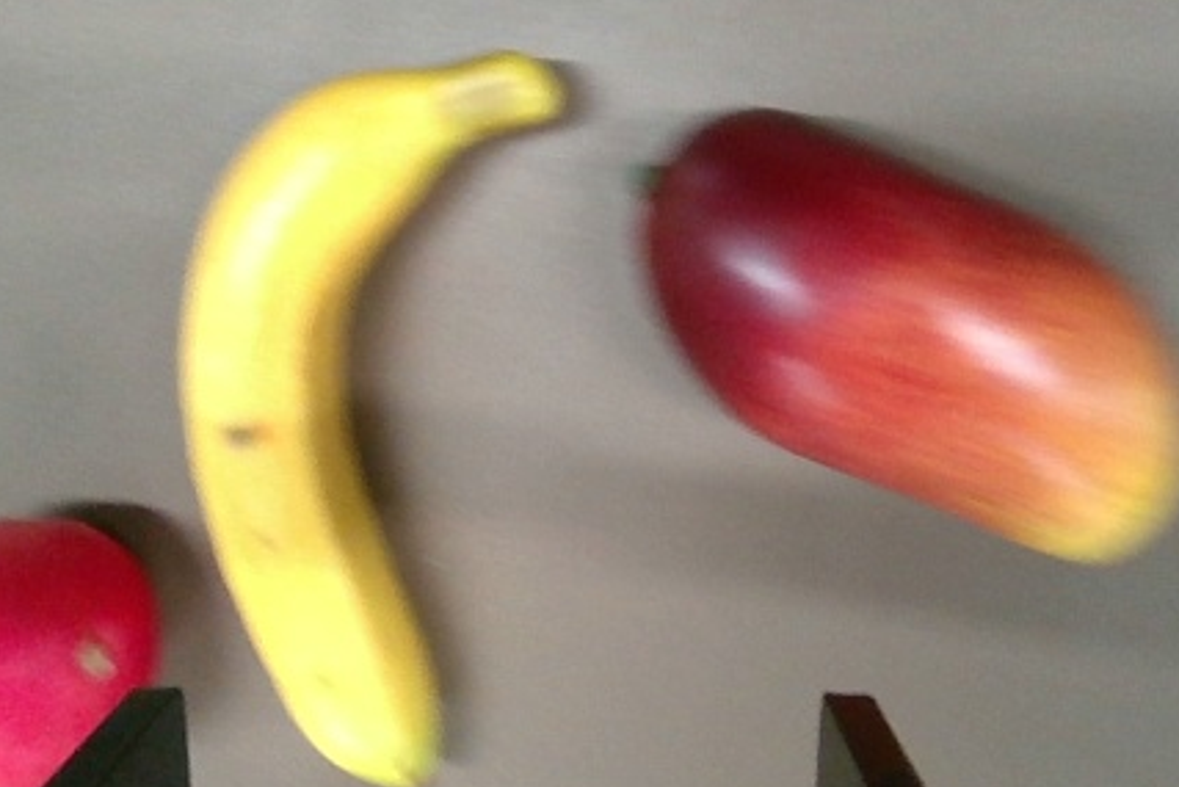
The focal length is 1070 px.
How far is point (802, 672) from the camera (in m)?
0.272
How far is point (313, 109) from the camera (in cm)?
24.6
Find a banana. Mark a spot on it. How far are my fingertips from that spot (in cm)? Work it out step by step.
Where the fingertips would meet: pixel (502, 750), depth ≈ 16.4 cm
Banana: pixel (313, 197), depth ≈ 24.6 cm
Forward = object depth − fingertip depth = 24.6 − 16.4 = 8.2 cm
Right of the fingertips ≈ -4.9 cm
Down from the fingertips ≈ -9.6 cm
Straight-line distance = √(forward² + right² + down²) = √(8.2² + (-4.9)² + (-9.6)²) = 13.5 cm
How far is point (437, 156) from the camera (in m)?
0.249
